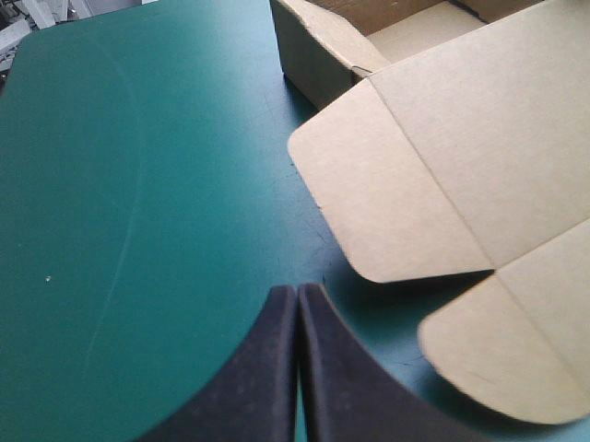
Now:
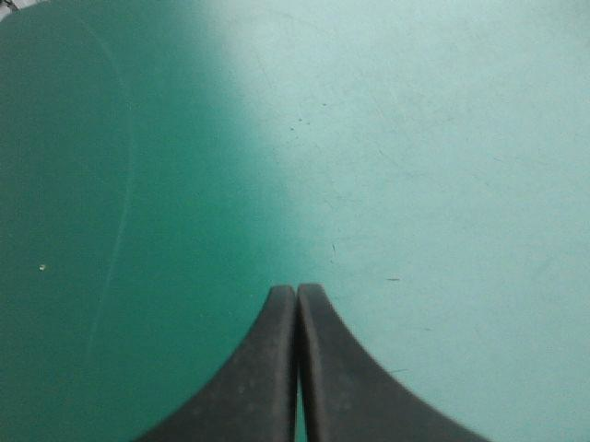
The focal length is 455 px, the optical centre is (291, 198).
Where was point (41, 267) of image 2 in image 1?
[48, 278]
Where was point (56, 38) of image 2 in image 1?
[74, 58]
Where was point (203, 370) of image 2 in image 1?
[195, 385]
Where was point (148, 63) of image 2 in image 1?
[161, 90]
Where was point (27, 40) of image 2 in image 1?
[46, 57]
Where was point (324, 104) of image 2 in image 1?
hidden
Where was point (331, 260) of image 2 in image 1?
hidden
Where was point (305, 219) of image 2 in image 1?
[299, 249]
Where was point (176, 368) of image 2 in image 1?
[170, 382]
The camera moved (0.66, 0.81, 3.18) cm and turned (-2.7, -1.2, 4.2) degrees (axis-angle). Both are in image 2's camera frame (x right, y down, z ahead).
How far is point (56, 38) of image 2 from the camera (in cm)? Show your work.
Match in image 1: (74, 58)
Lens distortion: small
With the camera's turn undone = (74, 58) rotated by (2.7, 1.2, -4.2) degrees = (72, 52)
Shift in x = 72 - 56 = 16 px
Pixels from centre = 72 - 291 = -219 px
Depth = (focal length * move right - pixels from centre * move ahead) / shift = (455 * 0.66 - (-219) * 3.18) / 16 = (300.3 - (-696.42)) / 16 = 996.72 / 16 = 62.3 cm
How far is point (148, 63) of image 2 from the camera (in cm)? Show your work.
Match in image 1: (161, 90)
Lens distortion: small
With the camera's turn undone = (161, 90) rotated by (2.7, 1.2, -4.2) degrees = (161, 77)
Shift in y = 77 - 63 = 14 px
Pixels from centre = 77 - 198 = -121 px
Depth = (focal length * move down - pixels from centre * move ahead) / shift = (455 * 0.81 - (-121) * 3.18) / 14 = (368.55 - (-384.78)) / 14 = 753.33 / 14 = 53.8 cm
